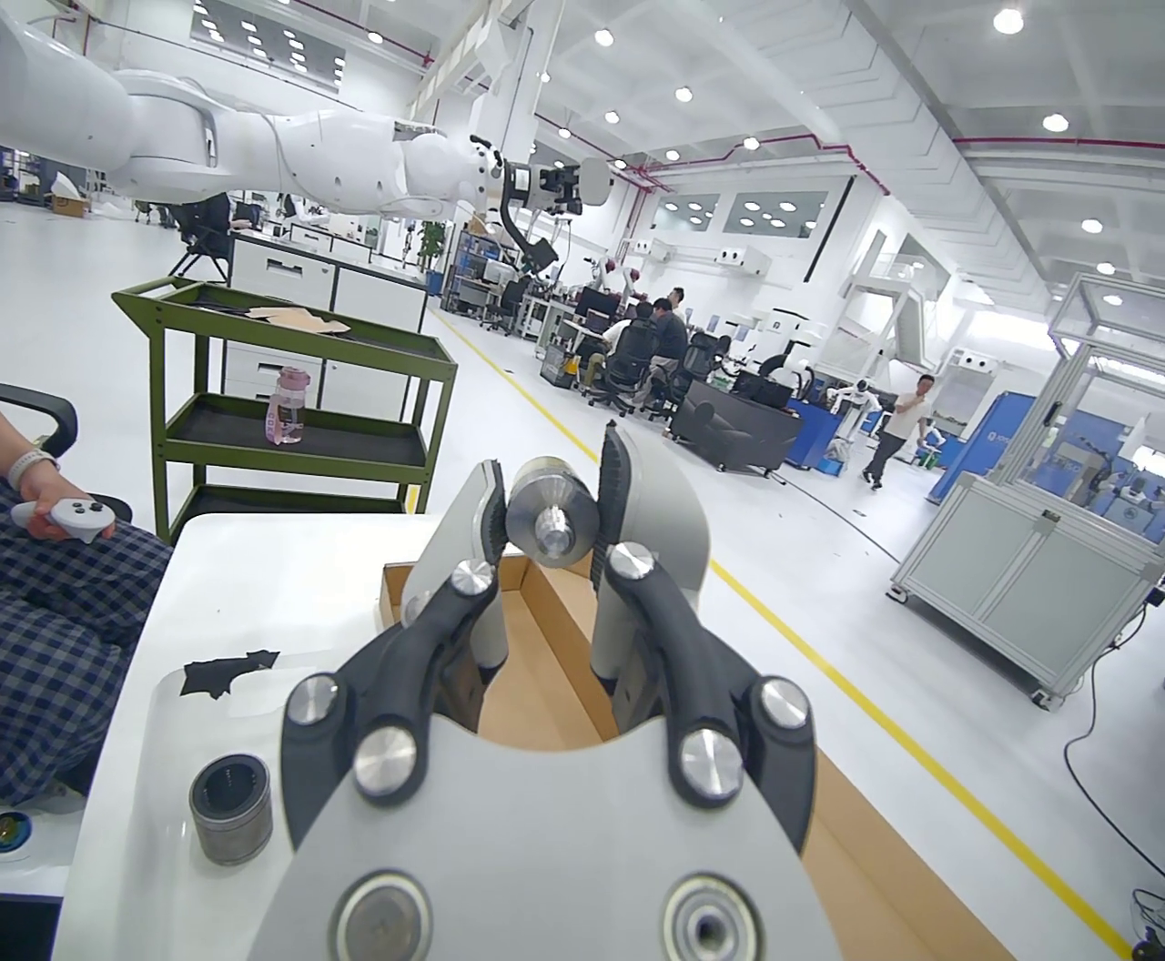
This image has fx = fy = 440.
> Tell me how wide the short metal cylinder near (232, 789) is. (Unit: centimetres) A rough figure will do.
5cm.
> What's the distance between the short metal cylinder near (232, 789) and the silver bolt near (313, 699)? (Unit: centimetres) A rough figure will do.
39cm.
